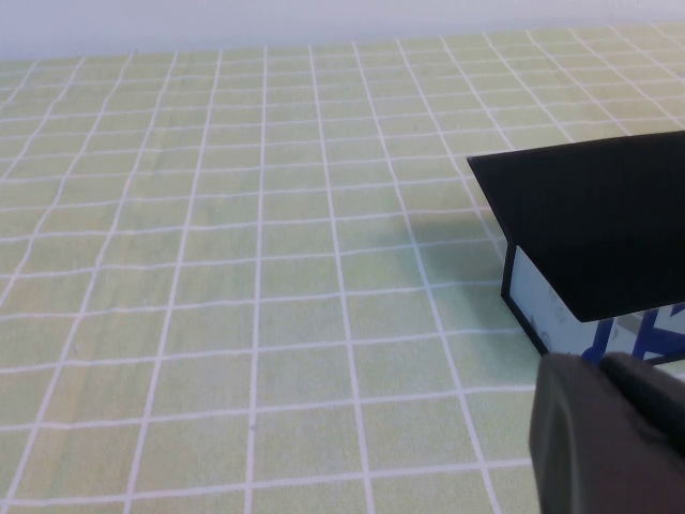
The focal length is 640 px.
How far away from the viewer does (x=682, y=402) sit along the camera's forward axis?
0.302 ft

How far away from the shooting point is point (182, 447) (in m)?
0.281

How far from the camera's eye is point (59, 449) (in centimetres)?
28.3

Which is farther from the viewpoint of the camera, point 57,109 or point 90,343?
point 57,109

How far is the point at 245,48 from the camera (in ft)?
2.394

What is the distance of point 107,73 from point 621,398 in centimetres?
68.6

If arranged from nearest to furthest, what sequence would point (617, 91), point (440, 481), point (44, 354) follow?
point (440, 481) → point (44, 354) → point (617, 91)

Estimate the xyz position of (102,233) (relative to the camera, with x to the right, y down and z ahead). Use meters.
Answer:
(-0.154, -0.021, 0.424)

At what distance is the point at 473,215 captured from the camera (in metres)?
0.423

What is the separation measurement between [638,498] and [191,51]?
73.2cm

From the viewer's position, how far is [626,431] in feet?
0.278

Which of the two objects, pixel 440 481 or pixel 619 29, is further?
pixel 619 29

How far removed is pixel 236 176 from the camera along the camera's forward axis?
19.05 inches

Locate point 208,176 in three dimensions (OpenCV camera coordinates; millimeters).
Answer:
(-98, -67, 486)

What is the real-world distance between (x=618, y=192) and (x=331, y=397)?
185 mm

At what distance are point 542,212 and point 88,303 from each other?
25.2cm

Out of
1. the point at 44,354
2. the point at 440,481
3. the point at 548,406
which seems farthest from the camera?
the point at 44,354

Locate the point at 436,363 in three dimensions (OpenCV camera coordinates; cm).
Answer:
(4.7, 4.8, 31.5)

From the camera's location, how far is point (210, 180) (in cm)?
47.9

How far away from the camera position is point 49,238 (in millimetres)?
423

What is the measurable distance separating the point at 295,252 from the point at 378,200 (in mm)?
80

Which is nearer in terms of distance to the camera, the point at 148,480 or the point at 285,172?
the point at 148,480

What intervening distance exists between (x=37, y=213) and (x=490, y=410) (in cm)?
33.4
